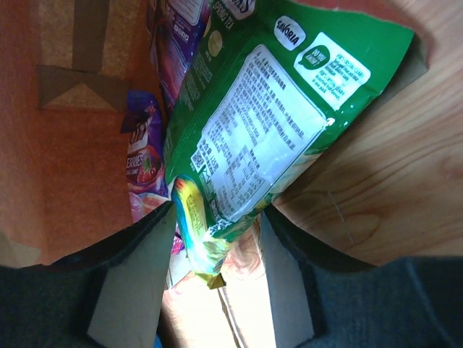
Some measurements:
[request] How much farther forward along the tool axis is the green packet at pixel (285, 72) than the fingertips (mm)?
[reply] 19
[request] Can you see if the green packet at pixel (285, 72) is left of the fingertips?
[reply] No.
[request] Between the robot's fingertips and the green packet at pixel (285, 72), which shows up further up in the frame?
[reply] The green packet at pixel (285, 72).
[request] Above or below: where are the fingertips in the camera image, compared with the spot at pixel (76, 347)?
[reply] Above.
